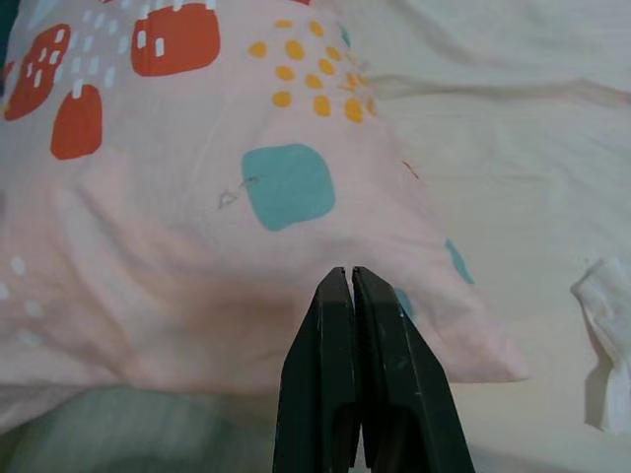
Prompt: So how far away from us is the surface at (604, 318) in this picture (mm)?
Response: Its depth is about 291 millimetres.

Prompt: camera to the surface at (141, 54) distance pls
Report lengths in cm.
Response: Estimated at 23.1 centimetres.

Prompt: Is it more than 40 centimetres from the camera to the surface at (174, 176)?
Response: No

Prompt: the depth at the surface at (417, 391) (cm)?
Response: Around 6.9 centimetres.

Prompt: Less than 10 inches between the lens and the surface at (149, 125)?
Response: Yes

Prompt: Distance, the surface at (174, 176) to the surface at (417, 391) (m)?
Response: About 0.171 metres apart.

